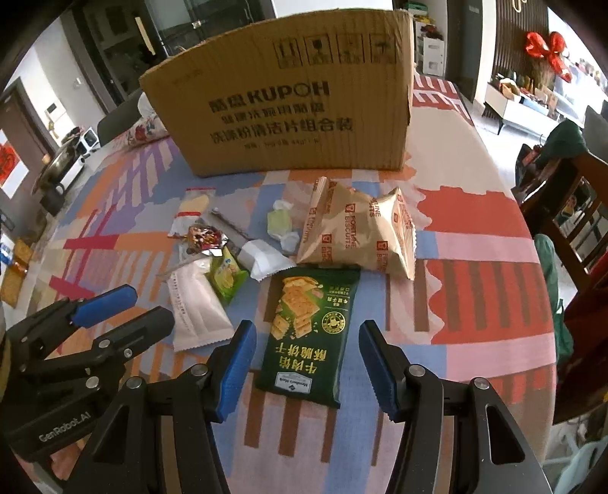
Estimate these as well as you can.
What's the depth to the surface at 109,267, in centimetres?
21.3 centimetres
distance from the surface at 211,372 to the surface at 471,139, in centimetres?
34.2 centimetres
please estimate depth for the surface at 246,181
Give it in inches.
8.9 inches
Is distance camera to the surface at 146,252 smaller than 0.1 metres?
no
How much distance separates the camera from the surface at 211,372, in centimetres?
7.5 centimetres
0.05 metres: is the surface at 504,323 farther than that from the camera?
yes
